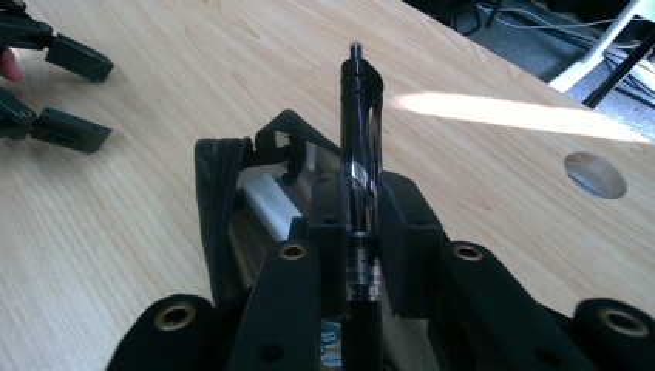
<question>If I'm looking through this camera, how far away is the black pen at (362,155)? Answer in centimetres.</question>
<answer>12.7 cm</answer>
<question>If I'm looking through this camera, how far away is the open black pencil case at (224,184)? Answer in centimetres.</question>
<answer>15.5 cm</answer>
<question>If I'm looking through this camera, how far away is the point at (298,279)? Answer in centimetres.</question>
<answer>6.5 cm</answer>
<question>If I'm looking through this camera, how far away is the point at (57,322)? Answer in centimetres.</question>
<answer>17.9 cm</answer>
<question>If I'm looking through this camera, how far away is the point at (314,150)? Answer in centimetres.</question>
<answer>22.5 cm</answer>
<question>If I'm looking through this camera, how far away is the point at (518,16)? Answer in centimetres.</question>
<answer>166.7 cm</answer>
